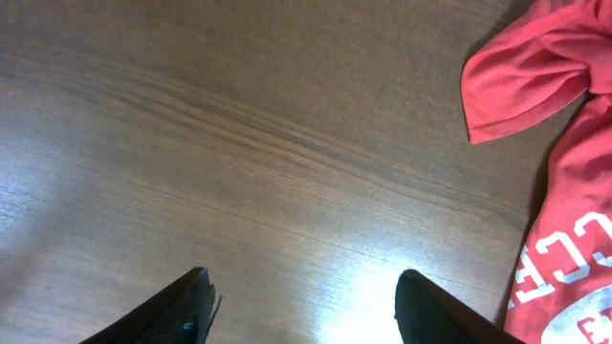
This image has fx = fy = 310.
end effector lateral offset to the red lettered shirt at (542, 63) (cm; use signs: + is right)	21.5
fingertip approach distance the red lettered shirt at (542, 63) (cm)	22.3
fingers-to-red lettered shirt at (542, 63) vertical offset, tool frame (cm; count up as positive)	4.5
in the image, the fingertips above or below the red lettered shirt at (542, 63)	below
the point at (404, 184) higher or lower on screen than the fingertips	higher
